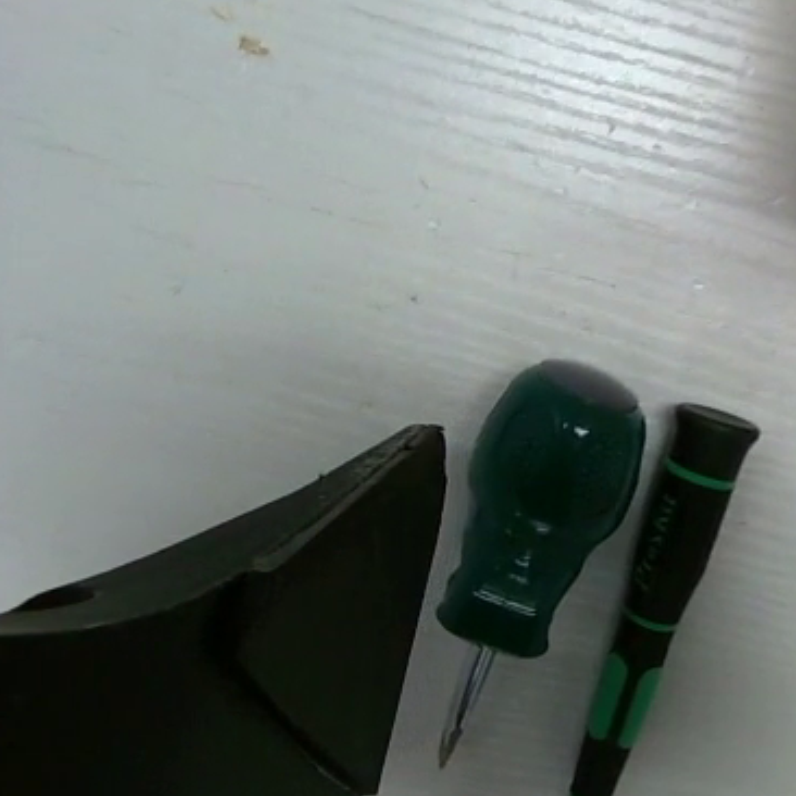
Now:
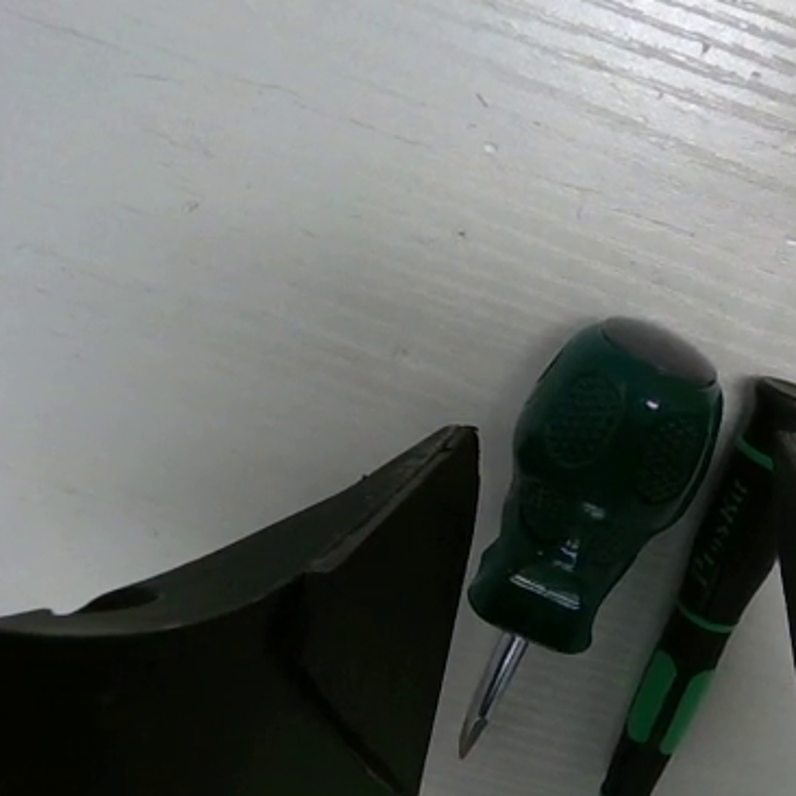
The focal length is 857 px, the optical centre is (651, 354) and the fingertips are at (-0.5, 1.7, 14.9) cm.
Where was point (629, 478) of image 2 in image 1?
[568, 495]
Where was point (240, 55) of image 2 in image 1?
[213, 159]
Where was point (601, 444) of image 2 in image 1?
[541, 468]
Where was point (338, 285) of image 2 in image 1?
[307, 351]
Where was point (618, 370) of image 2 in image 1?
[552, 404]
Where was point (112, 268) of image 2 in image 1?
[106, 349]
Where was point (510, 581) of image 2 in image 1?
[473, 595]
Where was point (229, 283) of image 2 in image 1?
[211, 355]
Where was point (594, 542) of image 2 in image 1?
[544, 554]
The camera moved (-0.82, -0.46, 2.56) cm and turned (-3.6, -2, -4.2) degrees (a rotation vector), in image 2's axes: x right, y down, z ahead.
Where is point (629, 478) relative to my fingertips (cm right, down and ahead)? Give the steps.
Same point in image 1: (568, 495)
Lens distortion: small
Corrected for the turn = (568, 495) rotated by (3.6, 2, 4.2) degrees = (591, 435)
Disparity in y = 435 - 478 = -43 px
Pixels from centre = 435 - 354 = 81 px
Depth = (focal length · move down - pixels from centre · move ahead) / disparity = (857 · (-0.46) - 81 · 2.56) / (-43) = (-394.22 - 207.36) / (-43) = -601.58 / (-43) = 14.0 cm
Right of the camera = (x - centre x) · depth / focal length = (629 - 651) · 14.0 / 857 = -0.4 cm
Down from the camera = (y - centre y) · depth / focal length = (478 - 354) · 14.0 / 857 = 2.0 cm
From the fingertips = (right, down, depth) - fingertips = (-0.4, 2.0, 14.0) - (-0.5, 1.7, 14.9) = (0.1, 0.3, -0.9) cm
Between the fingers? yes
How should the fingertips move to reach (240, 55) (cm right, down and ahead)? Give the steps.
Same point in image 1: (213, 159)
Lens distortion: small
Corrected for the turn = (213, 159) rotated by (3.6, 2, 4.2) degrees = (260, 75)
Disparity in x = 260 - 240 = 20 px
Pixels from centre = 260 - 651 = -391 px
Depth = (focal length · move right - pixels from centre · move ahead) / disparity = (857 · (-0.82) - (-391) · 2.56) / 20 = (-702.74 - (-1000.96)) / 20 = 298.22 / 20 = 14.9 cm
Right of the camera = (x - centre x) · depth / focal length = (240 - 651) · 14.9 / 857 = -7.1 cm
Down from the camera = (y - centre y) · depth / focal length = (55 - 354) · 14.9 / 857 = -5.2 cm
From the fingertips = (right, down, depth) - fingertips = (-7.1, -5.2, 14.9) - (-0.5, 1.7, 14.9) = (-6.6, -6.9, 0.0) cm
Between the fingers? no
